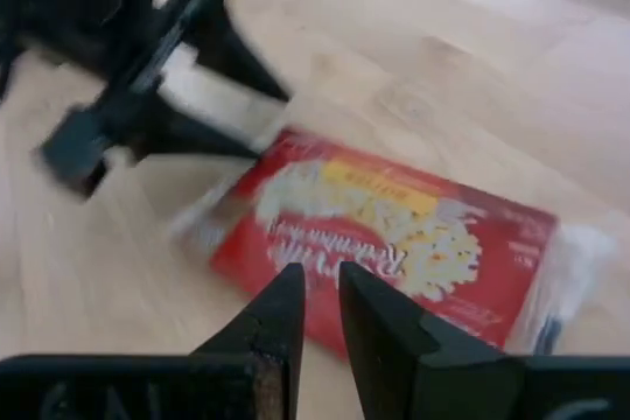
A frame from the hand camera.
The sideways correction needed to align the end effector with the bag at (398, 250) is 4 centimeters right.
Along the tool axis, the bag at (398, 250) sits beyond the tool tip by 6 centimeters.
